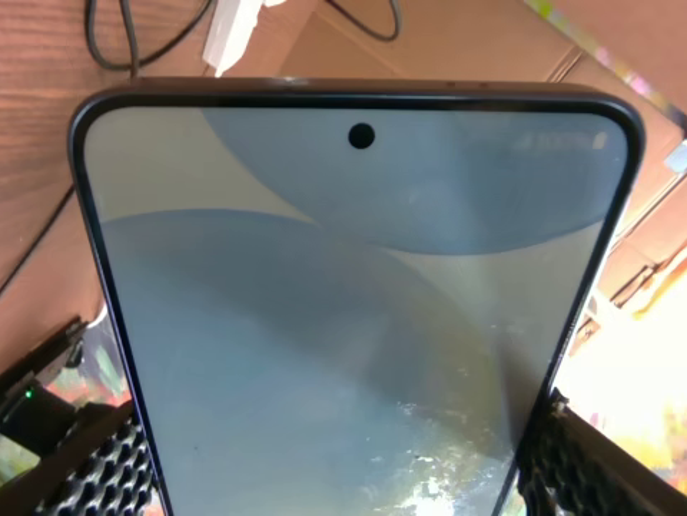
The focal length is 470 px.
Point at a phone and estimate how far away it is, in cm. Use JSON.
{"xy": [351, 230], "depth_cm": 6.4}
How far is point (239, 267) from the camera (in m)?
0.067
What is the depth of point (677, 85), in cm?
73.8
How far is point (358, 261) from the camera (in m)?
0.066
